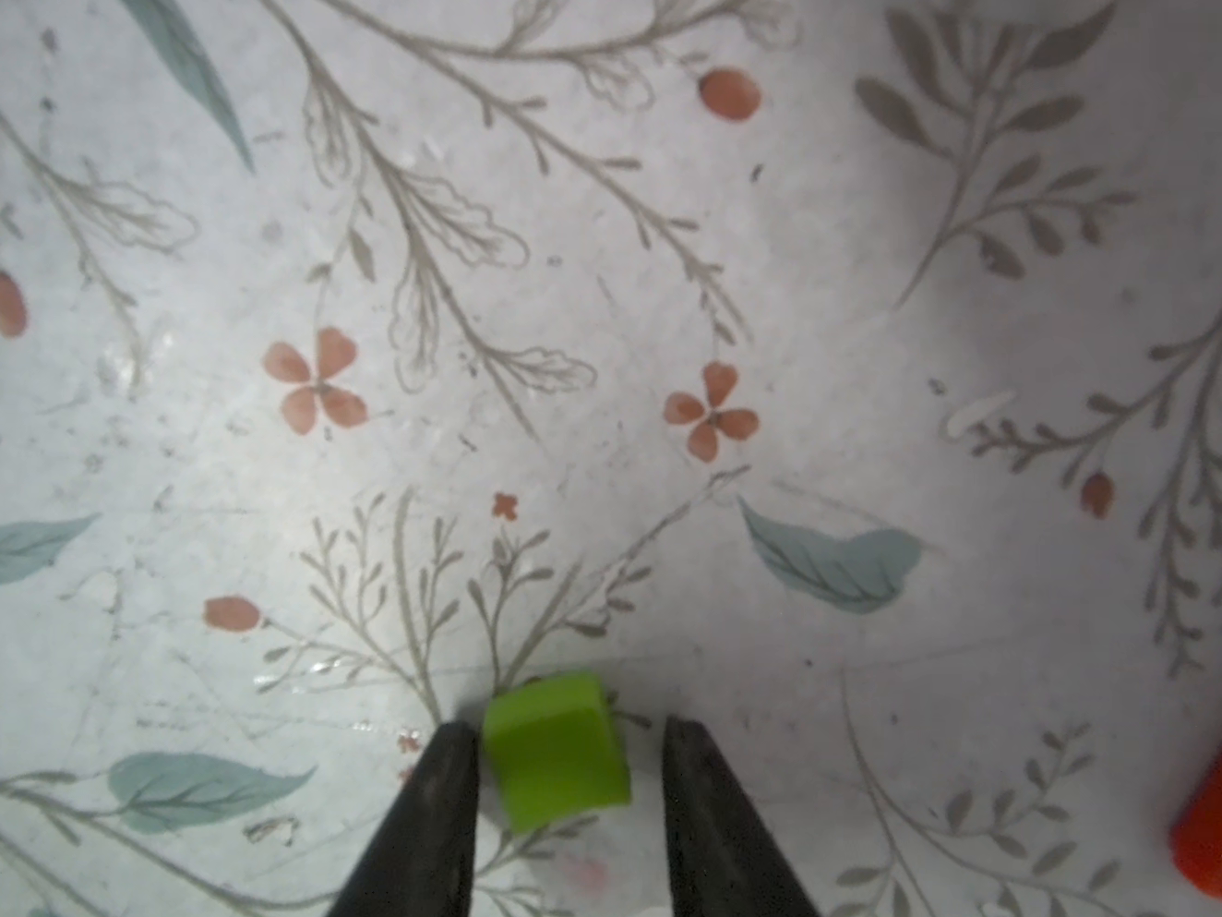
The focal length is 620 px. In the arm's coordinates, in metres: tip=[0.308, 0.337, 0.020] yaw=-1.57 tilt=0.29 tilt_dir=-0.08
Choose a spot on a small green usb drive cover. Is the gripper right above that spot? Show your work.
Small green usb drive cover: at (555, 761)
Where the gripper would land: (574, 761)
Error right in the image ≈ -0.003 m
Error up in the image ≈ 0.005 m
Image right, in the arm's axes = (cos(yaw), sin(yaw)) = (cos(-1.57), sin(-1.57)) = (0.001, -1.000)
Image up, in the arm's axes = (-sin(yaw), cos(yaw)) = (1.000, 0.001)
Move = error right × image right + error up × image up = -0.003 × (0.001, -1.000) + 0.005 × (1.000, 0.001) = (0.005, 0.003) m
New position = tip + move = (0.308, 0.337) + (0.005, 0.003) = (0.313, 0.340) m
Distance to move = √(0.005² + 0.003²) = 0.006 m
Lined up (within 0.02 m)? 0.006 < 0.02, so yes
